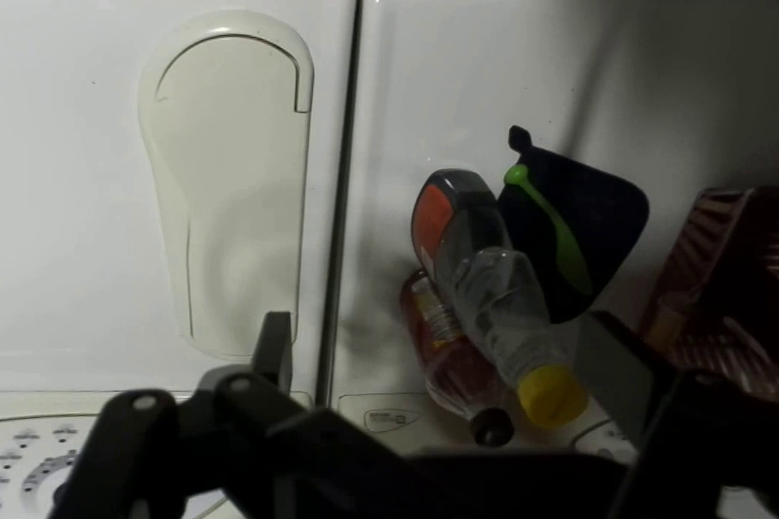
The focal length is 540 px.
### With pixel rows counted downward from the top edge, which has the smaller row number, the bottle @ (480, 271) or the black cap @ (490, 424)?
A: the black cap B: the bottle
B: the bottle

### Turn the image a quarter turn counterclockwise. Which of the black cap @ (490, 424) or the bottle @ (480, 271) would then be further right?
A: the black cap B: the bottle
A: the black cap

